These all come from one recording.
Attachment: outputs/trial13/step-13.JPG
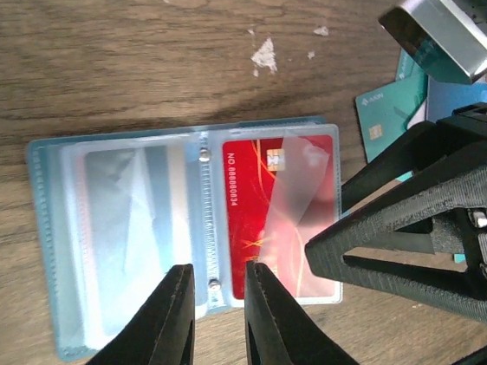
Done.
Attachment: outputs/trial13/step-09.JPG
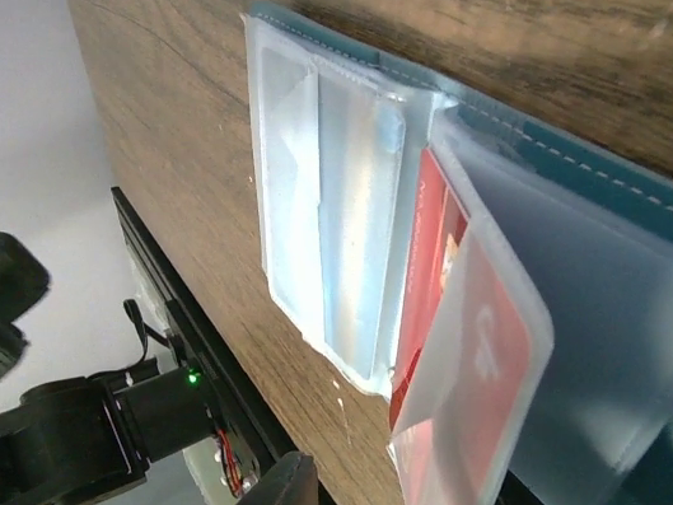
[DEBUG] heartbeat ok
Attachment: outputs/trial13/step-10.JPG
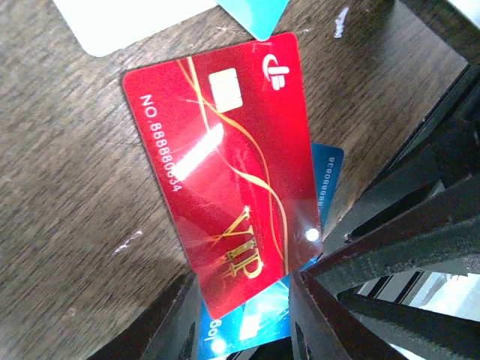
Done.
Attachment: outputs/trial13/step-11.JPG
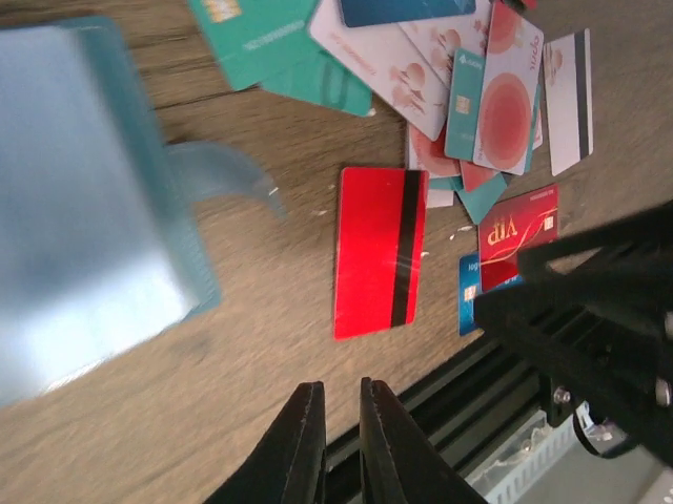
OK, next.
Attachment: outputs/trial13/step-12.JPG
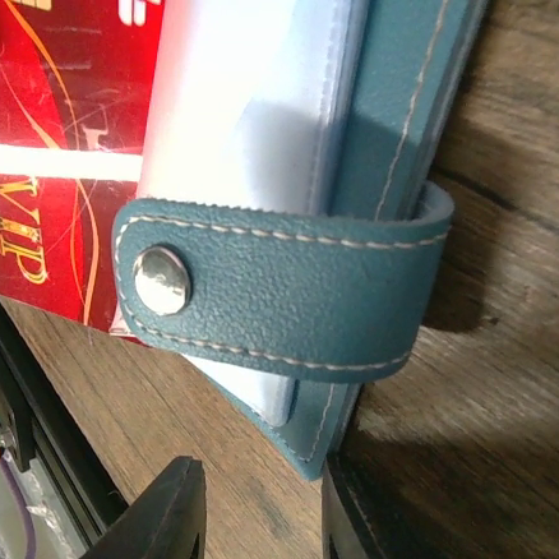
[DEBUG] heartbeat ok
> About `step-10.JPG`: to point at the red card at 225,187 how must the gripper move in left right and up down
Left 6 mm, up 31 mm
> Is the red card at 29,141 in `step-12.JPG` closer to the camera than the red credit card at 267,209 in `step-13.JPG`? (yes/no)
Yes
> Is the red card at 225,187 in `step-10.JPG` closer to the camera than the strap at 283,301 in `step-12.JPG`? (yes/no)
No
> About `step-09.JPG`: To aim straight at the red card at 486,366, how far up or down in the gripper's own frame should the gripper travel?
Up 35 mm
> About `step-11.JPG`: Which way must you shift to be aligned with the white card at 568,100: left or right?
Right
